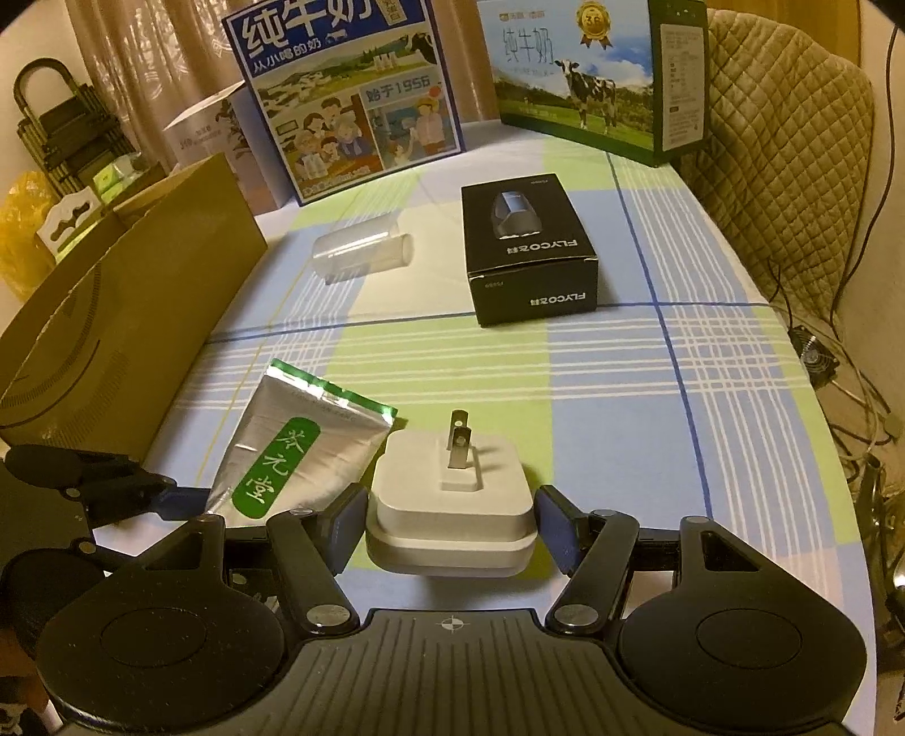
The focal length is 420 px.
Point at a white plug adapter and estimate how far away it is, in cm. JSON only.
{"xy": [451, 507], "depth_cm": 11.8}
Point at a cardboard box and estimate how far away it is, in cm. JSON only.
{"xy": [99, 354], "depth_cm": 22.3}
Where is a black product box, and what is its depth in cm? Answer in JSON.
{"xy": [529, 254], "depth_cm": 24.1}
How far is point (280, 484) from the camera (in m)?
0.186
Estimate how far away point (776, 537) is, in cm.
14.6
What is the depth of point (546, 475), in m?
0.200
